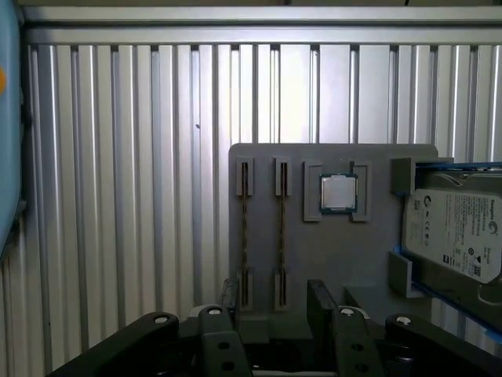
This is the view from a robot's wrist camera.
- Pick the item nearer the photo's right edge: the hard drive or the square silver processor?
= the hard drive
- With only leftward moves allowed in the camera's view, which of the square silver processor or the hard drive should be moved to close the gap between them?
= the hard drive
